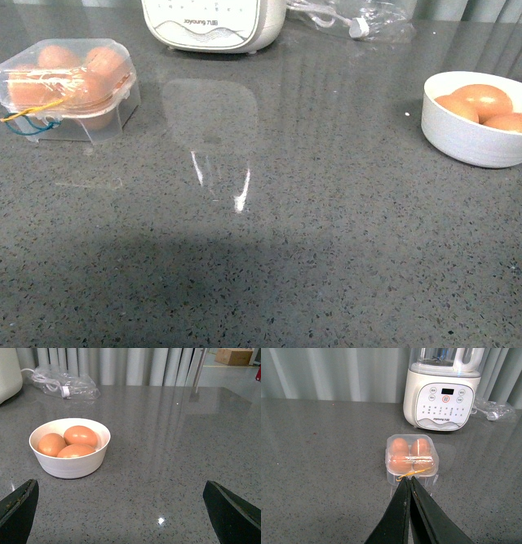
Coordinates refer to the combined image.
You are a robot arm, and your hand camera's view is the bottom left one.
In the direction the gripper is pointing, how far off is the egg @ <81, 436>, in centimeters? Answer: Approximately 21.0cm
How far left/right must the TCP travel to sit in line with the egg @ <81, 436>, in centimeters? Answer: Left: 4.0cm
